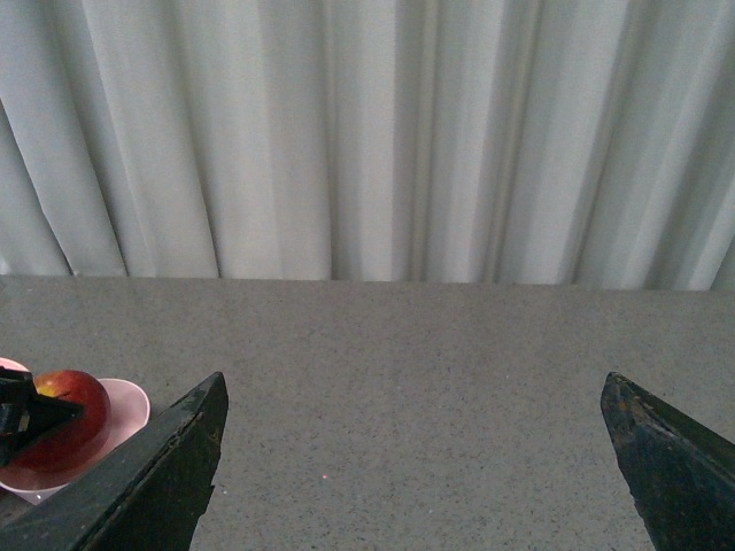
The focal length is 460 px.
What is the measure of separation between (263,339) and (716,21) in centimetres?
64.6

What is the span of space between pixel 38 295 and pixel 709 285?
999 millimetres

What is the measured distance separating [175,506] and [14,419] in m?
0.332

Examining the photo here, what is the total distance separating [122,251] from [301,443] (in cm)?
44.9

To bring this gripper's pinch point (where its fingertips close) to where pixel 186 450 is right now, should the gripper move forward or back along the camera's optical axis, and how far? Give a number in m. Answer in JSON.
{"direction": "back", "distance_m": 0.020}

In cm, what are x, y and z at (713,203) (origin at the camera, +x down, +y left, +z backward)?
(-10.8, -48.2, -63.1)

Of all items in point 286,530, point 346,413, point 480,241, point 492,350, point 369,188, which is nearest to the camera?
point 286,530

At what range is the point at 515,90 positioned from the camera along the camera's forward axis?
0.594 m

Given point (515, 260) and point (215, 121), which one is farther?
point (515, 260)

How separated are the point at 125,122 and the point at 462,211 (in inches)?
17.96

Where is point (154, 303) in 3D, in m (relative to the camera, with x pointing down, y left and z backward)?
(0.032, 0.302, -0.644)

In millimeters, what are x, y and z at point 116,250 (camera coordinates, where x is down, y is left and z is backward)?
(-46, 380, -687)

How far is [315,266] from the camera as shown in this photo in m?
0.698

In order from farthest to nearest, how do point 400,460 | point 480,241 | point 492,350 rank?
point 480,241, point 492,350, point 400,460

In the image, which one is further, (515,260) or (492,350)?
(515,260)

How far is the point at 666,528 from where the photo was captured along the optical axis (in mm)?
81

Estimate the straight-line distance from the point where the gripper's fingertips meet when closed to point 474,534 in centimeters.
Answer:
32.9

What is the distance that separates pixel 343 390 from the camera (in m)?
0.500

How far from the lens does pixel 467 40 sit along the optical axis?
21.80 inches

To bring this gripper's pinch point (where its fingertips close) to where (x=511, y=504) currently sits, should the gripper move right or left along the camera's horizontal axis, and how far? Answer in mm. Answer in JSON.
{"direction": "right", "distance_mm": 114}

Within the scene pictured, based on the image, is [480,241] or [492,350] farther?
[480,241]

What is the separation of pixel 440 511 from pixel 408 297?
32.9cm

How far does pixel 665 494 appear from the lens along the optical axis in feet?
0.266

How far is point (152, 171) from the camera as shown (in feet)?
1.957

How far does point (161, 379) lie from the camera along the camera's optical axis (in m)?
0.515

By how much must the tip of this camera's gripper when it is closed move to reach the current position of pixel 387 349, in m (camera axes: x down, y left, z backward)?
(0.061, -0.016, -0.459)

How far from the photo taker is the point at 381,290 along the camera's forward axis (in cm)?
67.8
